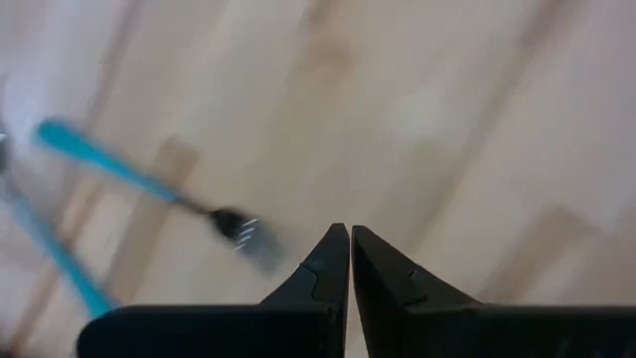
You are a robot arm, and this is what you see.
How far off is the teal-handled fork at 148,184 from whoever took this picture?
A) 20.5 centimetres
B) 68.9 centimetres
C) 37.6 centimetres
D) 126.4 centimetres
A
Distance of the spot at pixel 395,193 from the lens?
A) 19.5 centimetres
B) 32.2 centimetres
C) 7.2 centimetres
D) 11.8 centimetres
A
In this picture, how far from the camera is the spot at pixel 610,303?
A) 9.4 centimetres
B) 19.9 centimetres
B
